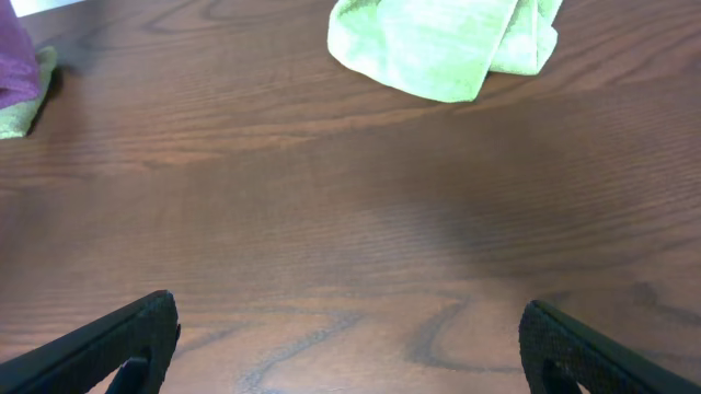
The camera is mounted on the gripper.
Which way must you shift to be aligned with the green cloth at <424, 44>: left or right?
With the gripper as reference, the green cloth at <424, 44> sits to the right.
How far does the hand need to go straight ahead to be even with the green cloth at <424, 44> in mm? Roughly is fine.
Only counting the approach direction, the green cloth at <424, 44> is forward of the fingertip plane by 322 mm.
Check the wrist cam and decide if the hand goes up or down to aim at the green cloth at <424, 44>.
In the wrist camera frame, the gripper points at the green cloth at <424, 44> by going up.
